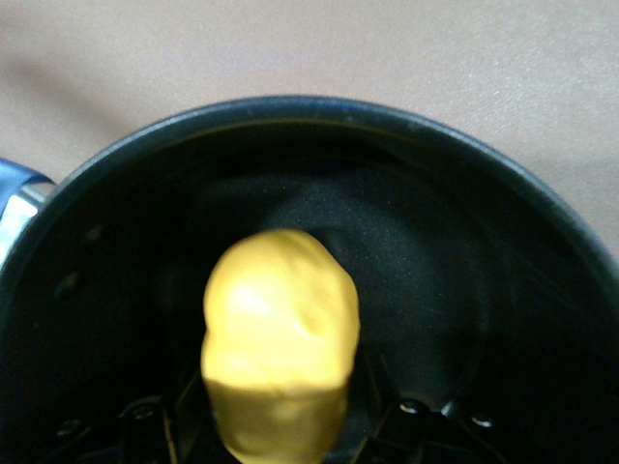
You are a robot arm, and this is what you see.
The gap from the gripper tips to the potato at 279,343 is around 0.06 m.
